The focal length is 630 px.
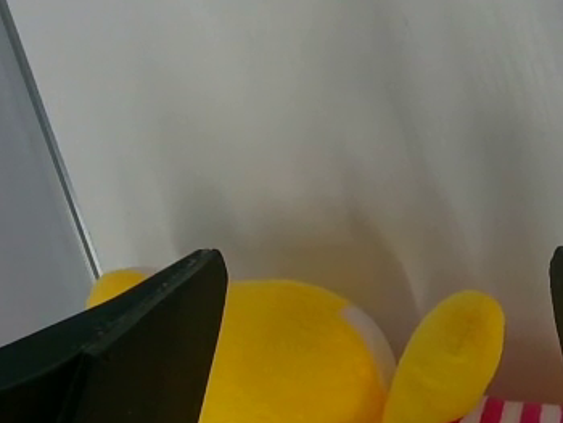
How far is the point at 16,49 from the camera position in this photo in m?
0.340

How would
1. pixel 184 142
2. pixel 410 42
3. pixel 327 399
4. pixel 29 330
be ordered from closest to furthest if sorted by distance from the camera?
pixel 327 399
pixel 410 42
pixel 184 142
pixel 29 330

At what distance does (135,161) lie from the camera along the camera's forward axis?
28.9cm

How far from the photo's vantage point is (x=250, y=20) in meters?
0.237

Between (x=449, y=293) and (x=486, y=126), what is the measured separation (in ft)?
0.203

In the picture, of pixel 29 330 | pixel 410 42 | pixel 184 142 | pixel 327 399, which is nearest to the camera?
pixel 327 399

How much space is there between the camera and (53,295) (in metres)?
0.385

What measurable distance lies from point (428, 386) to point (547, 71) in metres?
0.101

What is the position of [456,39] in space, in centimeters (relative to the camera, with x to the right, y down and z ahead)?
(5.6, -5.6, 19.5)

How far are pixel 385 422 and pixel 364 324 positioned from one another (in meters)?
0.031

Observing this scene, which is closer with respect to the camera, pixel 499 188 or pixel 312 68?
pixel 499 188

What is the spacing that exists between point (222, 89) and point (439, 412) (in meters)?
0.147

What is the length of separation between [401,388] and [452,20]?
116 mm

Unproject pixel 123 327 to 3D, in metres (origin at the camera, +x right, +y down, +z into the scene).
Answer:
(-0.024, 0.018, 0.102)

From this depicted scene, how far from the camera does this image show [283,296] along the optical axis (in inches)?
7.82

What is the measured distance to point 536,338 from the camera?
0.676 ft

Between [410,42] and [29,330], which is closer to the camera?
[410,42]

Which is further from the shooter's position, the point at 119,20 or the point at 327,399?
the point at 119,20

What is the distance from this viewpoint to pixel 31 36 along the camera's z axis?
305mm

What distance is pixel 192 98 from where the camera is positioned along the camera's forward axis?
262 mm

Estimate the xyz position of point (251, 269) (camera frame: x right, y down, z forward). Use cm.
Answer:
(-1.2, 2.4, 26.8)

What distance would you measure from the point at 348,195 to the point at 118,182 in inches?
4.64

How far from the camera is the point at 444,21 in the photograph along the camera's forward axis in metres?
0.196
